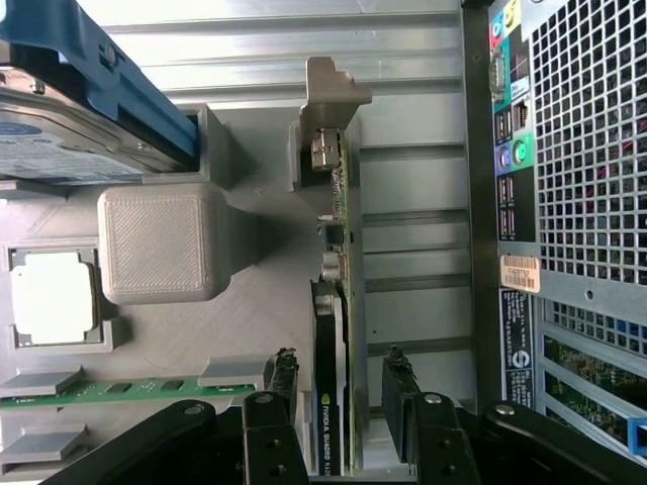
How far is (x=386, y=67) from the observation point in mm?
239

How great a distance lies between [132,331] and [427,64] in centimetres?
23.8

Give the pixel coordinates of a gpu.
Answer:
(326,345)

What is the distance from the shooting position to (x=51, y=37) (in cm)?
8.2

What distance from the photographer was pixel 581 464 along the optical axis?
77mm

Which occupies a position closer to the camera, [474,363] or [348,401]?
[348,401]

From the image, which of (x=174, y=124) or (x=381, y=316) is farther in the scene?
(x=381, y=316)

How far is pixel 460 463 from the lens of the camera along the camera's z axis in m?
0.076

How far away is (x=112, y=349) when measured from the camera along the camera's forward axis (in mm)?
221

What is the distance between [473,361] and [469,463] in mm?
176

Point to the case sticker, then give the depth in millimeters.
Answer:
(519,275), 206 millimeters

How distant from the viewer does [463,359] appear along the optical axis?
0.245 metres

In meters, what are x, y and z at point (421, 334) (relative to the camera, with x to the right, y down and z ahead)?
(0.061, 0.054, 0.245)

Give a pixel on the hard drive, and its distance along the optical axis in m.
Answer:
(62,153), 0.148 m

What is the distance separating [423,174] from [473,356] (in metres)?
0.114

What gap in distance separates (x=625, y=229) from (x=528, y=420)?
0.085 m

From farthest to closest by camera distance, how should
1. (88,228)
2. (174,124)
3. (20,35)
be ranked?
(88,228) > (174,124) > (20,35)

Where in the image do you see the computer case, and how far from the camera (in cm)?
(565, 203), 16.7 cm

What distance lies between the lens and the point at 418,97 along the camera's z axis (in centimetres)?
24.0

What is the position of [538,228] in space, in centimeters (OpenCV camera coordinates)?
(10.2, -0.9, 18.7)

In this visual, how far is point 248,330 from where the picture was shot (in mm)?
236
